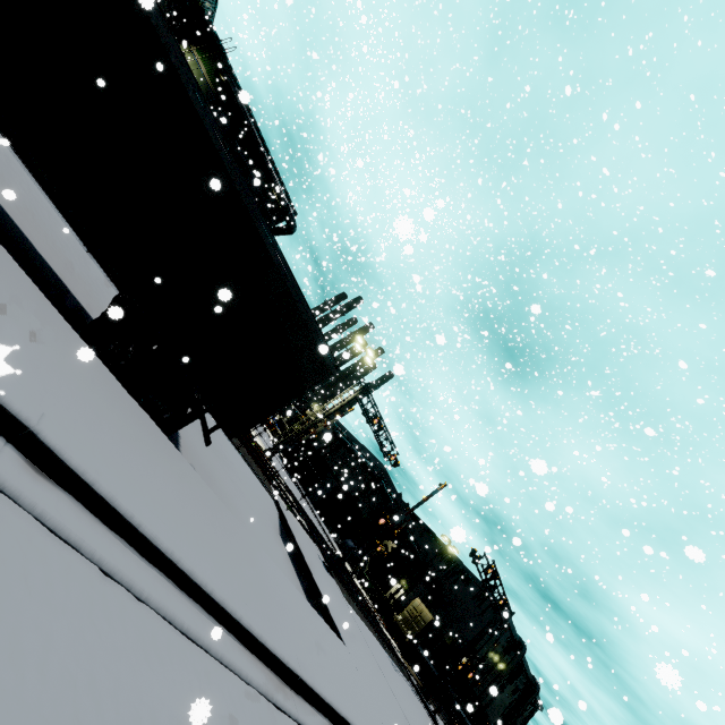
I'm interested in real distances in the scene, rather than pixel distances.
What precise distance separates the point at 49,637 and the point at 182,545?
6.11ft

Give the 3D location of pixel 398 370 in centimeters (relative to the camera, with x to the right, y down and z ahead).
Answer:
(54, 13, 553)

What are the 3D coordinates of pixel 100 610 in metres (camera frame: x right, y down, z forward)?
(-2.06, 1.94, 2.85)

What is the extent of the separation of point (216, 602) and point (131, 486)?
5.55 ft

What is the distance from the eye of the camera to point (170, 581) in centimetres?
389

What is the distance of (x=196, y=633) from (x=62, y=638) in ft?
5.66

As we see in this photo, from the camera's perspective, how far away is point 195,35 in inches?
1187

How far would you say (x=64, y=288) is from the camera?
25.3ft

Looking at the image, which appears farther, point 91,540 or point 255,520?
point 255,520

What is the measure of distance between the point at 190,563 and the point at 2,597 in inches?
80.2

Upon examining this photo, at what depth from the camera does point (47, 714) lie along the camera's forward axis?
2.02 metres

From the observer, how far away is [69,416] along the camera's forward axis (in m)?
3.63

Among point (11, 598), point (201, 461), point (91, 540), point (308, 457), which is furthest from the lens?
point (308, 457)

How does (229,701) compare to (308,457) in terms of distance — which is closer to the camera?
(229,701)

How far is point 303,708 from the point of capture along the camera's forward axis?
204 inches

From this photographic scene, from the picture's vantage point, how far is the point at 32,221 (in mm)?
8477

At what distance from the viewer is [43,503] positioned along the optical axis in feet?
9.36

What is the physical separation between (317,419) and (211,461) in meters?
15.6

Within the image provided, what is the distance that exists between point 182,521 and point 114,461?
1.27 meters

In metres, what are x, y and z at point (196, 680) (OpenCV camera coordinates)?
(-1.57, 3.01, 3.44)

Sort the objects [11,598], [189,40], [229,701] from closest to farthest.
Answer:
[11,598] → [229,701] → [189,40]

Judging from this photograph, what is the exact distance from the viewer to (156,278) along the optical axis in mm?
5957
